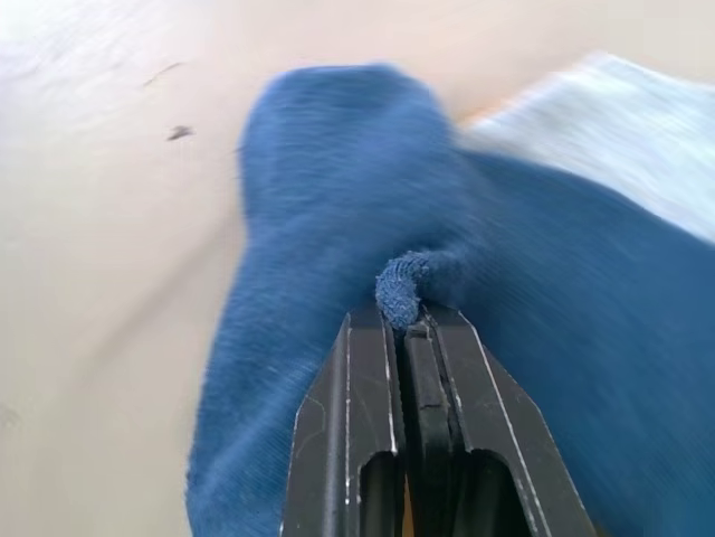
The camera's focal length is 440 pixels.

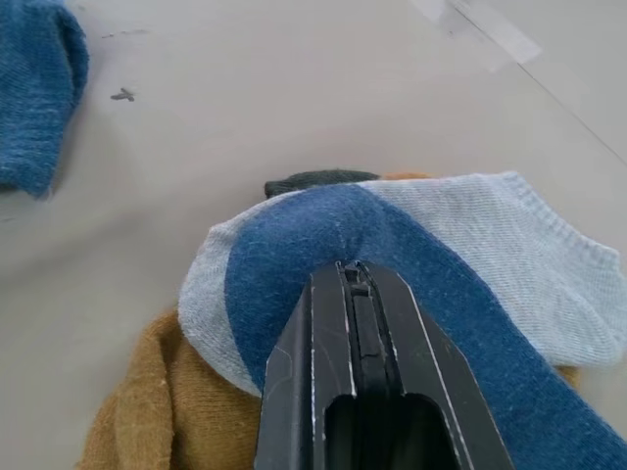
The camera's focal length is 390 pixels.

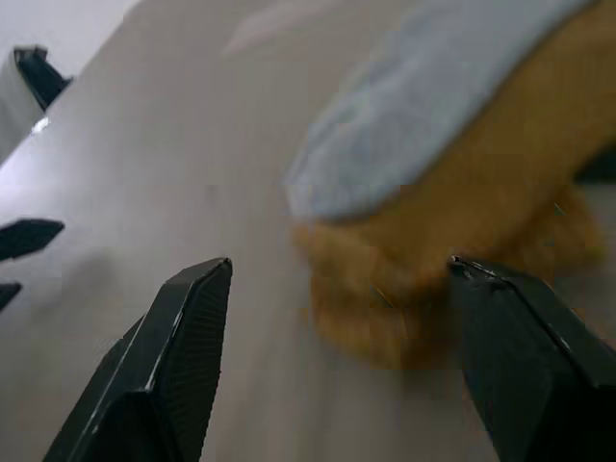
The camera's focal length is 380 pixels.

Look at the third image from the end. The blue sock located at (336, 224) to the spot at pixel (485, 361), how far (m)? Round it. 0.05
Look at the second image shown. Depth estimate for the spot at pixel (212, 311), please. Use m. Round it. 0.10
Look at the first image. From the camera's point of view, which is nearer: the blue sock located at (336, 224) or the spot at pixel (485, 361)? spot at pixel (485, 361)
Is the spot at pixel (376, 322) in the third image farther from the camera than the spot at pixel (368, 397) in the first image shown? Yes.
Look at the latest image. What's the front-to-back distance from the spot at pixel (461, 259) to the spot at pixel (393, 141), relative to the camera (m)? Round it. 0.06
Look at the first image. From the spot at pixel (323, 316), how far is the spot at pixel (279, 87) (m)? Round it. 0.08
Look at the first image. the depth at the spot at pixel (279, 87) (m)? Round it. 0.14
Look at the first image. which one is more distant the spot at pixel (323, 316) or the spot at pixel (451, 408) spot at pixel (323, 316)
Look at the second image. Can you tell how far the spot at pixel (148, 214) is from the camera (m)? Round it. 0.15
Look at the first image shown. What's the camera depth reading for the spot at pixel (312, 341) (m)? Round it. 0.10
